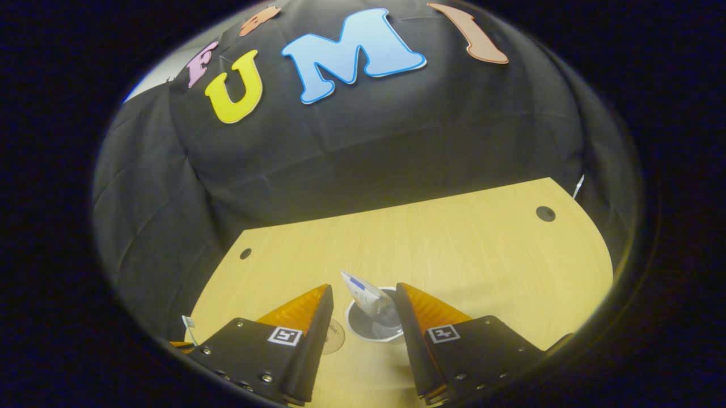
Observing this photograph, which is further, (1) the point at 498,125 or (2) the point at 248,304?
(1) the point at 498,125

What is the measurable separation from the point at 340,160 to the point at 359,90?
0.22m

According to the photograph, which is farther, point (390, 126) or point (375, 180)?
point (375, 180)

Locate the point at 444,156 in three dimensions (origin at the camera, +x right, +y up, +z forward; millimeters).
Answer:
(209, 153, 421)

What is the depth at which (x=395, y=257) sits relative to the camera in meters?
0.33

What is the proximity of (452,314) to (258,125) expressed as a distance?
64.8cm

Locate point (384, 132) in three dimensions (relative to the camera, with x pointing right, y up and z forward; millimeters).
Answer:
(52, 212, 411)

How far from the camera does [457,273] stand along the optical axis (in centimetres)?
25.0

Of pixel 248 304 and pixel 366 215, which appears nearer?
pixel 248 304

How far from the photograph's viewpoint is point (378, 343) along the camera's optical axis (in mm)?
188

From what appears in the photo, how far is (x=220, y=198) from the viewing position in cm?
64.8

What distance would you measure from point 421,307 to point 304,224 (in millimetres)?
465

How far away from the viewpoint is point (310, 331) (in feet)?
0.24

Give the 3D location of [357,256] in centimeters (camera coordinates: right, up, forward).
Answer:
(-1.2, -11.0, 35.4)

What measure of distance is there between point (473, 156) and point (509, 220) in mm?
221

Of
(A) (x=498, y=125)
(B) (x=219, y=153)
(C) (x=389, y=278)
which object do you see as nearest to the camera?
(C) (x=389, y=278)

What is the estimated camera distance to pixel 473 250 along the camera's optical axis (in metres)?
0.27

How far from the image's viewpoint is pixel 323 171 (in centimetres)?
51.0

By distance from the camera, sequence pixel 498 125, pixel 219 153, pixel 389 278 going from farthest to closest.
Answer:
1. pixel 219 153
2. pixel 498 125
3. pixel 389 278

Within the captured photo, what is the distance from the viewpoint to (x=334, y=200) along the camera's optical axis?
22.08 inches

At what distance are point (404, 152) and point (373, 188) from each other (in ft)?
0.48

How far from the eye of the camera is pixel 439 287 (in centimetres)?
24.2

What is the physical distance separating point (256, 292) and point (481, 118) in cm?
72.5
